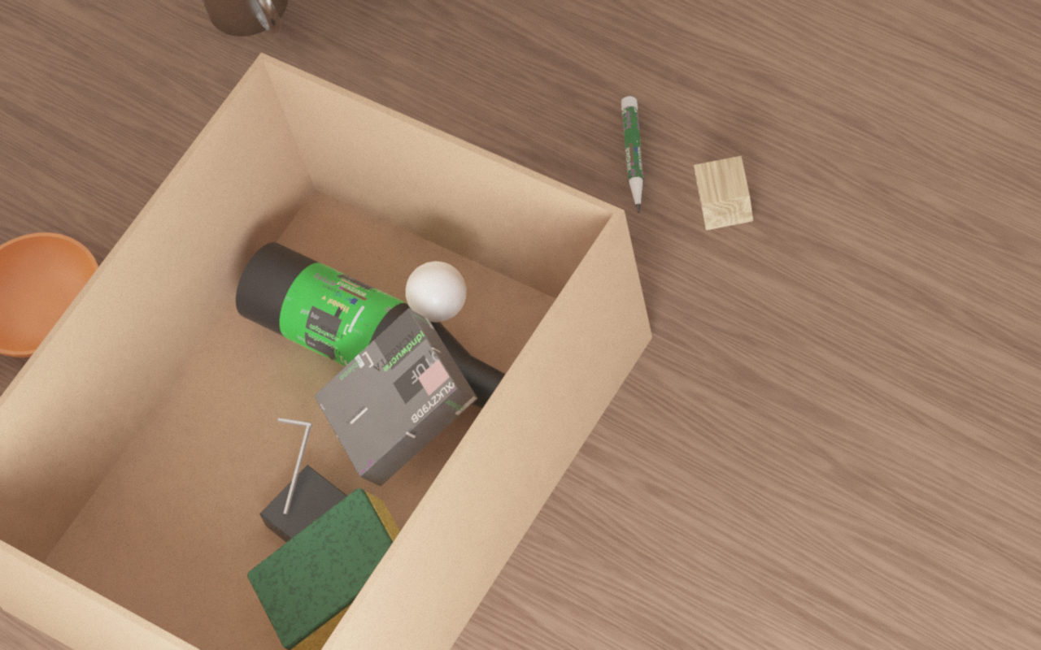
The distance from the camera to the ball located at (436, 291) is 1.80 m.
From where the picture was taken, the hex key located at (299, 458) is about 1.81 m away.
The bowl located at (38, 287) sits 1.96 m from the camera.
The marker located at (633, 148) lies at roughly 1.93 m from the camera.
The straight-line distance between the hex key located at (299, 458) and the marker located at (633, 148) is 0.35 m.
